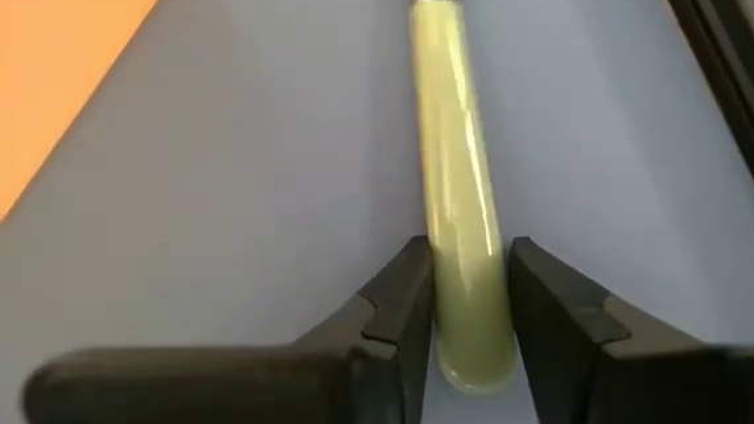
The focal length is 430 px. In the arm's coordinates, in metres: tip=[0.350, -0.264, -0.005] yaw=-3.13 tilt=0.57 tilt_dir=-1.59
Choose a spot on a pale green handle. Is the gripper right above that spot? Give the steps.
Pale green handle: pixel (477, 350)
Spot straight below the gripper: (461, 268)
Offset right in the picture ~ 0.002 m
Offset up in the picture ~ -0.018 m
Picture right, in the arm's axes = (cos(yaw), sin(yaw)) = (cos(-3.13), sin(-3.13)) = (-1.000, -0.012)
Picture up, in the arm's axes = (-sin(yaw), cos(yaw)) = (0.012, -1.000)
Move = offset right * picture right + offset up * picture up = 0.002 * (-1.000, -0.012) + (-0.018) * (0.012, -1.000) = (-0.002, 0.018) m
New position = tip + move = (0.350, -0.264) + (-0.002, 0.018) = (0.348, -0.246) m
Distance to move = sqrt((-0.002)**2 + 0.018**2) = 0.018 m
Lined up (within 0.02 m)? 0.018 < 0.02, so yes
